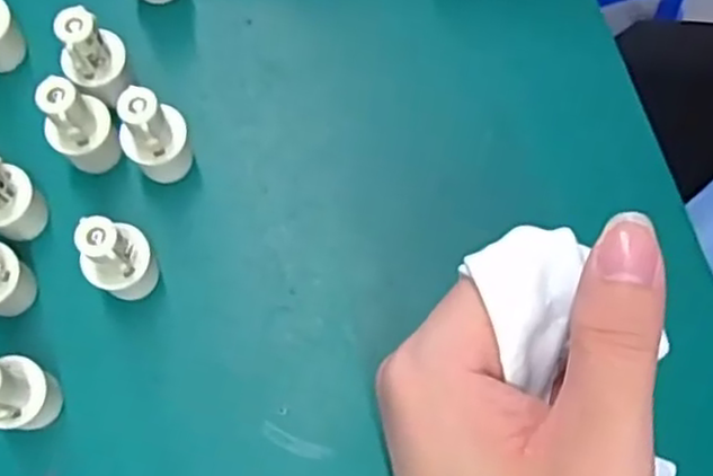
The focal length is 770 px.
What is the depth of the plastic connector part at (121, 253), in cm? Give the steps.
Endpoints: (78, 258), (156, 258)
Physical size ≈ 2.7 cm
Apparent size = 156 - 78 = 78 px
Distance from the camera = focal length * physical size / apparent size = 770 * 2.7 / 78 = 26.7 cm
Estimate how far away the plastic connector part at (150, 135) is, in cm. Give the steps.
Endpoints: (118, 98), (190, 171)
Physical size ≈ 3.7 cm
Apparent size = sqrt((190 - 118)^2 + (171 - 98)^2) = 103 px
Distance from the camera = focal length * physical size / apparent size = 770 * 3.7 / 103 = 27.7 cm
